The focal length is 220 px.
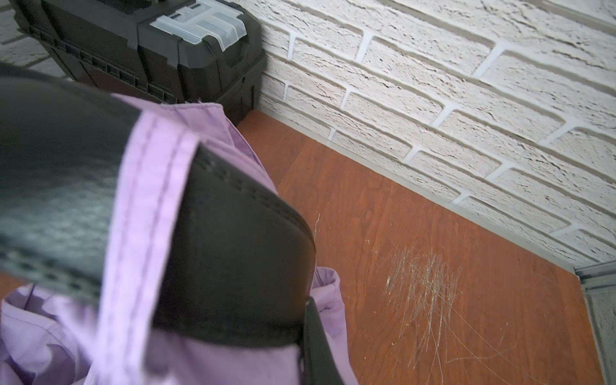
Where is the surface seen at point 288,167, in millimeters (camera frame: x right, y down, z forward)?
(-17, -41, 450)

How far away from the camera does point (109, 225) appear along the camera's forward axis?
0.157 ft

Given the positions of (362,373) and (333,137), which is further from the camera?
(333,137)

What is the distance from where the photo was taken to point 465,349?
1.094 ft

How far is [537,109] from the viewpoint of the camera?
1.032 ft

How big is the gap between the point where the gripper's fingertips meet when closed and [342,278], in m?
0.284

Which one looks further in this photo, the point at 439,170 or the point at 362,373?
the point at 439,170

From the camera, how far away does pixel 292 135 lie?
49.7 centimetres

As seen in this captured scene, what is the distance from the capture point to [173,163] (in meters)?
0.052

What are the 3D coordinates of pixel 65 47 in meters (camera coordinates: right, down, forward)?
(-0.404, -0.231, 0.376)

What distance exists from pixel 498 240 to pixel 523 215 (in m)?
0.066

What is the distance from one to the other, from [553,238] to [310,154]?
52.7cm

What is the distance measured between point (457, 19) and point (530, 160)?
0.843ft

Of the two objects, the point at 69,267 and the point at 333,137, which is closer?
the point at 69,267

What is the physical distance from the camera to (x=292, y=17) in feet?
1.211

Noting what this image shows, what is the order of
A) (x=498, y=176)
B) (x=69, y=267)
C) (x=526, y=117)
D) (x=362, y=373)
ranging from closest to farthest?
(x=69, y=267) → (x=362, y=373) → (x=526, y=117) → (x=498, y=176)

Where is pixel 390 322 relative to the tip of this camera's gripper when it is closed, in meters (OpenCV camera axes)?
(0.144, 0.142, 0.239)

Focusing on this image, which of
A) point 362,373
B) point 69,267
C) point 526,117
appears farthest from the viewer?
point 526,117

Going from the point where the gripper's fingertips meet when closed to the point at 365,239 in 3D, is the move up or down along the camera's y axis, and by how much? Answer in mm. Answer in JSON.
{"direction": "down", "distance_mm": 35}

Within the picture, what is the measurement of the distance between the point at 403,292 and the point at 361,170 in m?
0.234

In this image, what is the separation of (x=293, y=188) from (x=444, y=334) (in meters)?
0.334

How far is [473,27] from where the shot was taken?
0.284 meters

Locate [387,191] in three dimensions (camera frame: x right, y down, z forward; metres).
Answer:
(0.191, 0.005, 0.460)

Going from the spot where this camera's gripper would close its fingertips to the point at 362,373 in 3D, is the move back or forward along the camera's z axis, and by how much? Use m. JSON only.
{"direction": "forward", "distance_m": 0.201}

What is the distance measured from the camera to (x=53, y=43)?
382 millimetres

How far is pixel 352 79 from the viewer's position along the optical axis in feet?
1.311

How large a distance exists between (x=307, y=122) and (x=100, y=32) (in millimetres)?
376
